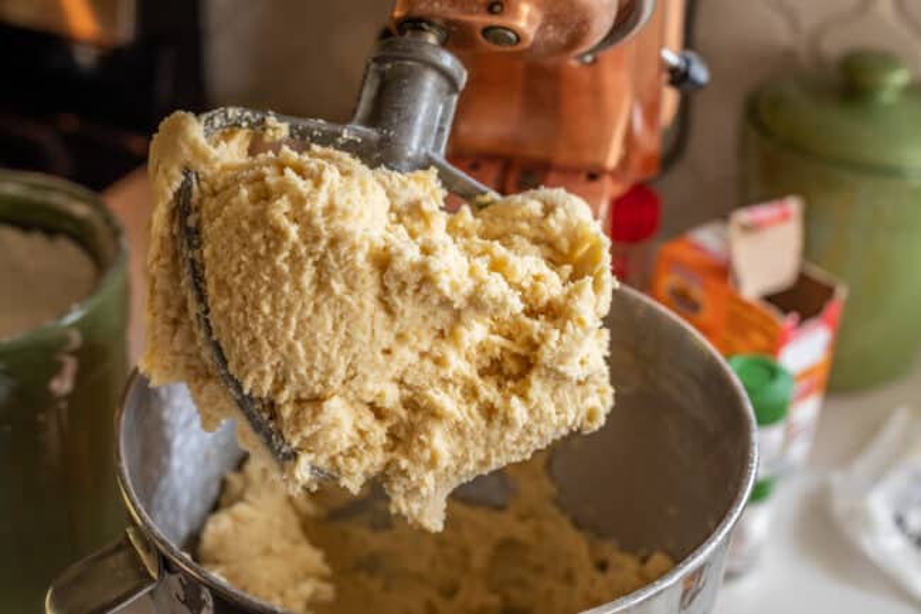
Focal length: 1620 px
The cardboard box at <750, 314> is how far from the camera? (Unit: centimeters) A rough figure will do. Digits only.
80
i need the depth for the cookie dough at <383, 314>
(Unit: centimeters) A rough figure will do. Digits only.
55
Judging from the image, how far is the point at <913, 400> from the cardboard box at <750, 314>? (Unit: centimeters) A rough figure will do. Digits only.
15
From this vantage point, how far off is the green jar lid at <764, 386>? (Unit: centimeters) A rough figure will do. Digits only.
74
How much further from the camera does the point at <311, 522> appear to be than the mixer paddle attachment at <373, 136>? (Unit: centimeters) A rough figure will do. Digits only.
16
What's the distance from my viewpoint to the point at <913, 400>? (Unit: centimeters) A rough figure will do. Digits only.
89
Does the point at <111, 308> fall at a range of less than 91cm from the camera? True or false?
True.
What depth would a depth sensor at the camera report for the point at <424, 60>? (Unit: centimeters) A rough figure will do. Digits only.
56
